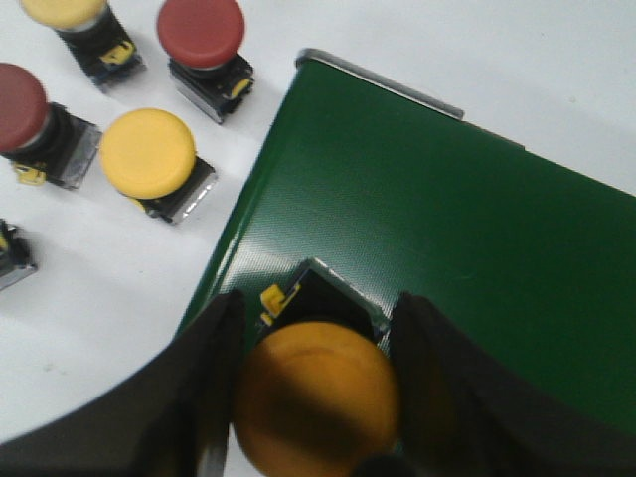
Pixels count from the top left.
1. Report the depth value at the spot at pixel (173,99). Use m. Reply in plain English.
In this image, the depth of the spot at pixel (173,99) is roughly 0.284 metres.
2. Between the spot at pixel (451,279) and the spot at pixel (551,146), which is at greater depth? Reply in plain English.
Of the spot at pixel (451,279) and the spot at pixel (551,146), the camera is farther from the spot at pixel (551,146).
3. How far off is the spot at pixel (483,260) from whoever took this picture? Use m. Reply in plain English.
From the lens, the spot at pixel (483,260) is about 0.216 metres away.
